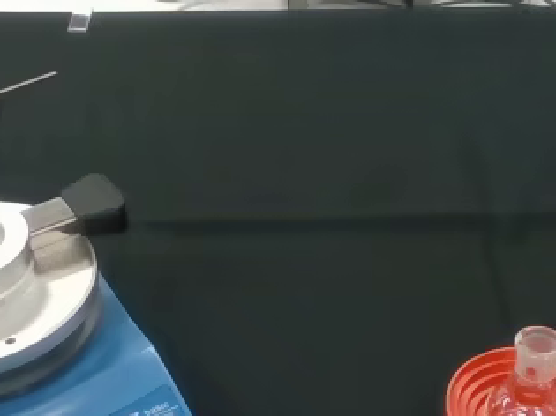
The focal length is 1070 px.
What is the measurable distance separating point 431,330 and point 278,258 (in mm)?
128

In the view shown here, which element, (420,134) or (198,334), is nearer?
(198,334)

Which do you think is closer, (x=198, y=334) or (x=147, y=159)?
(x=198, y=334)

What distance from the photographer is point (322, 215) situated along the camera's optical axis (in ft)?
2.66

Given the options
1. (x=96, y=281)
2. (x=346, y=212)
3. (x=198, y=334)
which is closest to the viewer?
(x=96, y=281)

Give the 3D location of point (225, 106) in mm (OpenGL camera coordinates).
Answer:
(-45, 87, -935)

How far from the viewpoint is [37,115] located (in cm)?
92.6

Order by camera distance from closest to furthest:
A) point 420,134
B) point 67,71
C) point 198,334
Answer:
1. point 198,334
2. point 420,134
3. point 67,71

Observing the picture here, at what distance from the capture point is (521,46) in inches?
39.75

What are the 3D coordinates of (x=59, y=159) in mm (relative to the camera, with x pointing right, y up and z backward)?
(-174, 38, -874)

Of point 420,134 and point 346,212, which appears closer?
point 346,212

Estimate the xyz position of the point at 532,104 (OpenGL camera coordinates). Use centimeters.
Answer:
(22.0, 8.9, -93.2)

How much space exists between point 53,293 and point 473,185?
1.199 feet

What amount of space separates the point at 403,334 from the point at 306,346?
66 millimetres

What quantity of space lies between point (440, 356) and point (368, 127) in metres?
0.27

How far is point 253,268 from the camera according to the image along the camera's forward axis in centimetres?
76.5

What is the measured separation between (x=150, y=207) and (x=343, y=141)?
0.17 metres

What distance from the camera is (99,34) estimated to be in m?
1.04

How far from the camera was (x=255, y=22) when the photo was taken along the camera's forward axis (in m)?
1.05

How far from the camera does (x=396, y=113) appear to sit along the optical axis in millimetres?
922

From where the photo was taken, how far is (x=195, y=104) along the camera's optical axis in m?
0.94

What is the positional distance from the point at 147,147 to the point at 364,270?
23.0 cm

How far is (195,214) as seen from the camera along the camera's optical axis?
2.676ft
